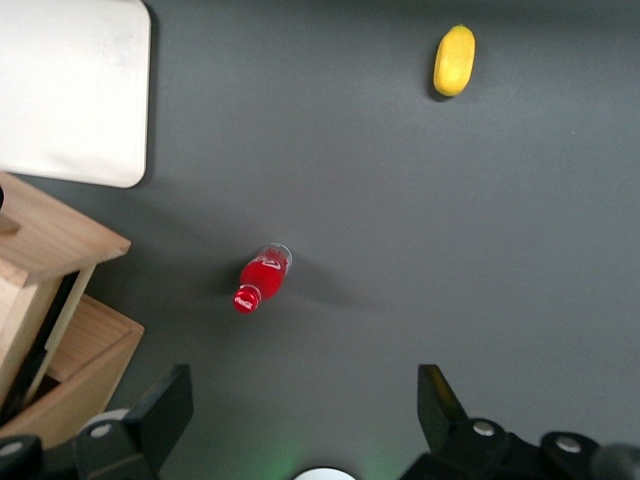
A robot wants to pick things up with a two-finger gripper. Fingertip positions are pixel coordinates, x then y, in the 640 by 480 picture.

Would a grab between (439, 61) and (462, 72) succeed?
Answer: No

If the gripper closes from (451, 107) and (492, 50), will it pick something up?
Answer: No

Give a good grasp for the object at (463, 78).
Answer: [[428, 59], [475, 65]]

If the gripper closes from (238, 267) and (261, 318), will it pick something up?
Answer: Yes

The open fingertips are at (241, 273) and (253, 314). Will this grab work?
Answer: Yes

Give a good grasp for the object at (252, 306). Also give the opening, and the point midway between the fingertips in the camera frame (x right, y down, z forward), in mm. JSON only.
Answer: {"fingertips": [[233, 281], [268, 304]], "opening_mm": 50, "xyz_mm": [-87, 63, 458]}

